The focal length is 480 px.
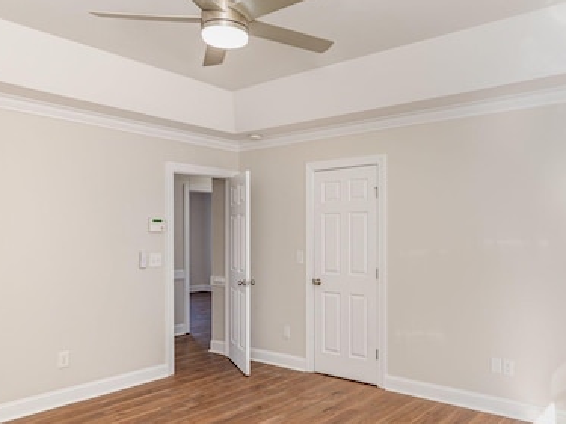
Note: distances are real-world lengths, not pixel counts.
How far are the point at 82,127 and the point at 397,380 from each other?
11.5 ft

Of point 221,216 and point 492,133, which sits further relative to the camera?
point 221,216

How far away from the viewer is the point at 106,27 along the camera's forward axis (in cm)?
354

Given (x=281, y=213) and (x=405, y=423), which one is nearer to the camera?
(x=405, y=423)

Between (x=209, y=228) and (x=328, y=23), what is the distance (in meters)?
8.38

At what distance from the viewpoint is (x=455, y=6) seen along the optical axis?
9.69 feet

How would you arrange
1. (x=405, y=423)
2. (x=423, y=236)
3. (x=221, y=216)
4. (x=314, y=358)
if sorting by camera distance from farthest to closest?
(x=221, y=216) > (x=314, y=358) > (x=423, y=236) > (x=405, y=423)

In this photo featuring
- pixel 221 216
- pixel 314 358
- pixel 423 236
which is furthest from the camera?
pixel 221 216

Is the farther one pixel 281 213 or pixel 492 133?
pixel 281 213

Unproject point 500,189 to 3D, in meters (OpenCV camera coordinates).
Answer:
(1.69, -0.18, 3.54)

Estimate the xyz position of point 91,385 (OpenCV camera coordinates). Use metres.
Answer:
(-1.63, 1.50, 4.24)

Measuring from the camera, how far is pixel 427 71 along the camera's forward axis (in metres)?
3.55

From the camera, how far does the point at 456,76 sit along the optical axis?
341cm

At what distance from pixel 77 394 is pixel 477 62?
4.12 meters

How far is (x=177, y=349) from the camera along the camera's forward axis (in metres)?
5.93

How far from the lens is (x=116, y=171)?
14.8 feet

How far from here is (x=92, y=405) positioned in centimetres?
404

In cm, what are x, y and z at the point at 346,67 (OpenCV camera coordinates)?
(54, -119, 401)

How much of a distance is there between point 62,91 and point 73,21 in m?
0.59

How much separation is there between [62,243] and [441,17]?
3.41 m

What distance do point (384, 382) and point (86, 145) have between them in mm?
3328

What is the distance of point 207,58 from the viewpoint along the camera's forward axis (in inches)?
111

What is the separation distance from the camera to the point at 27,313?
396 centimetres
